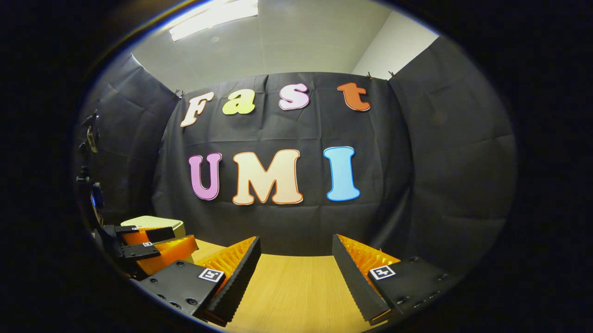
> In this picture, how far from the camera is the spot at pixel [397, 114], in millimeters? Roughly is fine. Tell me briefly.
The depth of the spot at pixel [397, 114] is 768 mm.
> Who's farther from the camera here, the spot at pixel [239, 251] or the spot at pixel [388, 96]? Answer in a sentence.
Ranking the spot at pixel [239, 251] and the spot at pixel [388, 96] by depth, the farther comes out as the spot at pixel [388, 96].
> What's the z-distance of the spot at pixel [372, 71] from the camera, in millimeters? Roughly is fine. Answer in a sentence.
The spot at pixel [372, 71] appears at a camera distance of 1308 mm.
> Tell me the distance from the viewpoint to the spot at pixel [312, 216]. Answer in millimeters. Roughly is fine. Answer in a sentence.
The range from the camera to the spot at pixel [312, 216] is 692 mm.
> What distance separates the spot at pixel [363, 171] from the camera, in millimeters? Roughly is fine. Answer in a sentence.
Seen from the camera, the spot at pixel [363, 171] lies at a depth of 712 mm.
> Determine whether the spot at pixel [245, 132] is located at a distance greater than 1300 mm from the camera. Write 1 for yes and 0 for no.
0
